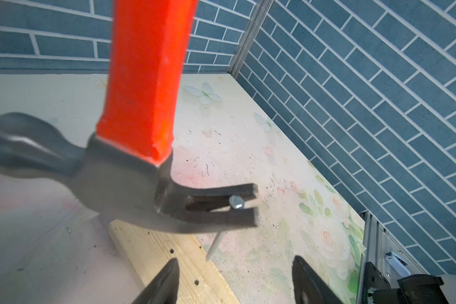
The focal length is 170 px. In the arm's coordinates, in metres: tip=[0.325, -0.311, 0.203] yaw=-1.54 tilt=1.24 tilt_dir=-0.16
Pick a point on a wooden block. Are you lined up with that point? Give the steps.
Wooden block: at (145, 246)
Spot straight below the gripper: (167, 296)
Offset right in the image ≈ -0.045 m
Offset up in the image ≈ 0.042 m
Image right, in the arm's axes = (cos(yaw), sin(yaw)) = (cos(-1.54), sin(-1.54)) = (0.031, -1.000)
Image up, in the arm's axes = (-sin(yaw), cos(yaw)) = (1.000, 0.031)
Move = offset right × image right + offset up × image up = -0.045 × (0.031, -1.000) + 0.042 × (1.000, 0.031) = (0.041, 0.046) m
New position = tip + move = (0.325, -0.311) + (0.041, 0.046) = (0.366, -0.265) m
Distance to move = √(0.041² + 0.046²) = 0.062 m
Lined up (within 0.02 m)? 0.062 ≥ 0.02, so no
